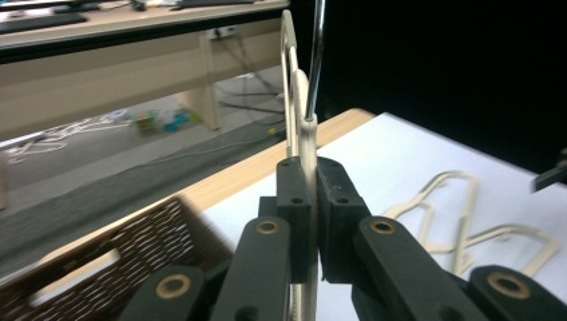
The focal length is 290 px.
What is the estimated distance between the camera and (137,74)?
1.45 m

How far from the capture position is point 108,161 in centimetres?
168.7

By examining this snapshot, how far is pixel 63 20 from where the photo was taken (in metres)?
0.92

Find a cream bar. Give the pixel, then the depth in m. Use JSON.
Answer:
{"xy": [308, 146], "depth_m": 0.111}

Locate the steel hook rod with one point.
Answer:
(316, 52)

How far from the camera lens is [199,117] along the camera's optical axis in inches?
79.43

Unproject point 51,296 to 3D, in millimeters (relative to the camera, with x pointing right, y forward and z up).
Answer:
(-246, 305, -144)

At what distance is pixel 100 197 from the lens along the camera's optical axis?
4.778 ft

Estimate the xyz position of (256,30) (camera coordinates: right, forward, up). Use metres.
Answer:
(-0.162, 1.708, 0.770)

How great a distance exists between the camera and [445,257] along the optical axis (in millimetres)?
432

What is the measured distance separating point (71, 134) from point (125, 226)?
2005 mm

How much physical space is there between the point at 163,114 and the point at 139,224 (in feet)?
6.20

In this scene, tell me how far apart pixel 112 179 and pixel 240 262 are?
5.757 feet

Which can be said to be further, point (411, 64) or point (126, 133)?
point (126, 133)

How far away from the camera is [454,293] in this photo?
0.167 ft

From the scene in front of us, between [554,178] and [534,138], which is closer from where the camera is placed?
[554,178]

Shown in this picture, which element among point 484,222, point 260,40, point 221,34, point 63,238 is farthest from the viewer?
point 260,40

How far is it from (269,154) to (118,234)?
383 mm

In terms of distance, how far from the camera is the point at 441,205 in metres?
0.52
